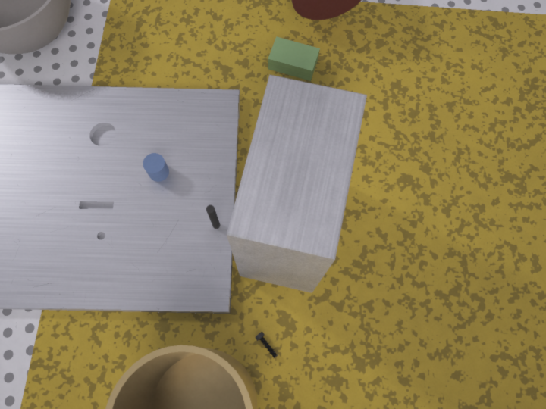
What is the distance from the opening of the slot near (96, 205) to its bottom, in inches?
Approx. 0.2 in.
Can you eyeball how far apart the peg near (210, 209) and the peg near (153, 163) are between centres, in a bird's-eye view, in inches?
Approx. 2.3 in.
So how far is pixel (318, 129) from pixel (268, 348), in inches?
Approx. 6.0 in.
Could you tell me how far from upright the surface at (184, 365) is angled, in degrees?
Approx. 90 deg.
